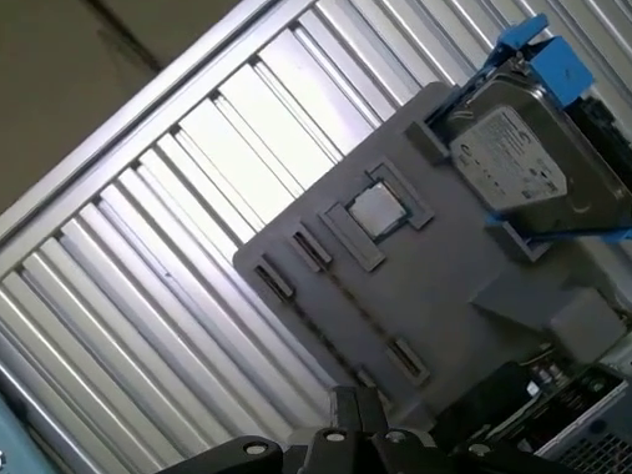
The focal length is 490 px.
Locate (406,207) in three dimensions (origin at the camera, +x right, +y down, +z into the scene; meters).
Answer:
(0.066, -0.021, 0.357)

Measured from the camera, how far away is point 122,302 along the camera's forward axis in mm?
374

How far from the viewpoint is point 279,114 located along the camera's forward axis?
0.373 meters

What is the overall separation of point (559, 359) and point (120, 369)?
1.028 feet

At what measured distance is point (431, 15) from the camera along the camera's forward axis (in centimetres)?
37.5

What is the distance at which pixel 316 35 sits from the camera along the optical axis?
374 millimetres

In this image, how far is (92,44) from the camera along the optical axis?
109.8 cm

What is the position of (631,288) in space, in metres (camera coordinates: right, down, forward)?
(0.245, 0.040, 0.376)

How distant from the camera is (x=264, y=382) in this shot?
1.227ft

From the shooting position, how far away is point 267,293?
1.149 ft

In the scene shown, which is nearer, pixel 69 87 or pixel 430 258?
pixel 430 258

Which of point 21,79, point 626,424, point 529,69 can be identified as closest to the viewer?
point 529,69

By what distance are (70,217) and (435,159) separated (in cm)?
27.3

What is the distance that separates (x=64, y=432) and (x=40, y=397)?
0.108 feet

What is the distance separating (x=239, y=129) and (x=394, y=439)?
301 millimetres

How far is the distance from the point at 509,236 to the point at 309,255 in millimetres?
137

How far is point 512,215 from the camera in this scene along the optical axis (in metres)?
0.334

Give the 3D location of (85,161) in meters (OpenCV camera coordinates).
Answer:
(-0.171, -0.056, 0.368)

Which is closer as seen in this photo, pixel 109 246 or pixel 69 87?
pixel 109 246

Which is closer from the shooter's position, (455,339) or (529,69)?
(529,69)

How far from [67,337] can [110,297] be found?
4.5cm

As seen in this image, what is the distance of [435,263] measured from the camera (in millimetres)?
366

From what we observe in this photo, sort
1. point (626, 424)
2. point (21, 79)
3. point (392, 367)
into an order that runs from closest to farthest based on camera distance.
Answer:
point (626, 424)
point (392, 367)
point (21, 79)
